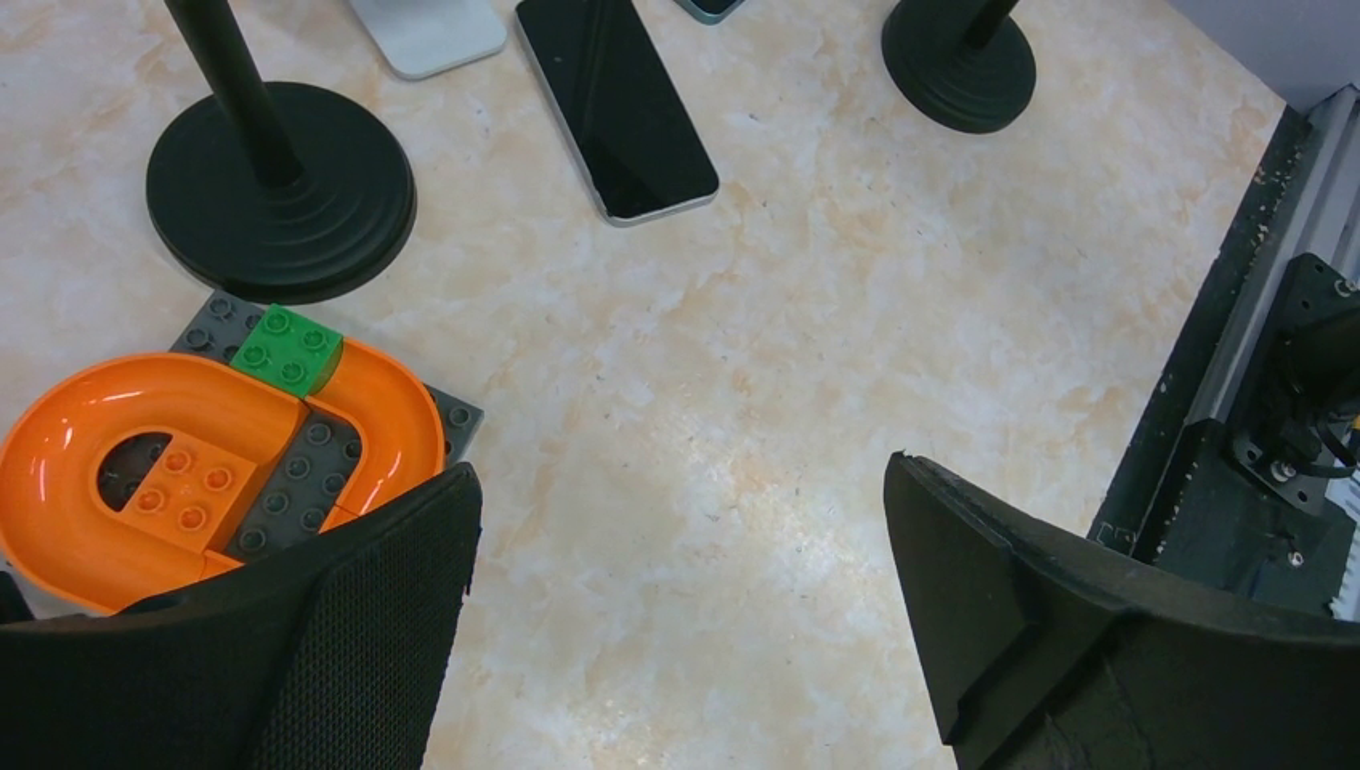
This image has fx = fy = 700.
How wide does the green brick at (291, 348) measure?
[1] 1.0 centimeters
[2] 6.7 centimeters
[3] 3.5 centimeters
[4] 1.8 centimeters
3
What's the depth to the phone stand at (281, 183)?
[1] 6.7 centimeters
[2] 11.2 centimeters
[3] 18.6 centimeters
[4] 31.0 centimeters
4
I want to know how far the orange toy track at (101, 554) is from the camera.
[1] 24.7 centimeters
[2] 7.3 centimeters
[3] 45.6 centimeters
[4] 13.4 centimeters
1
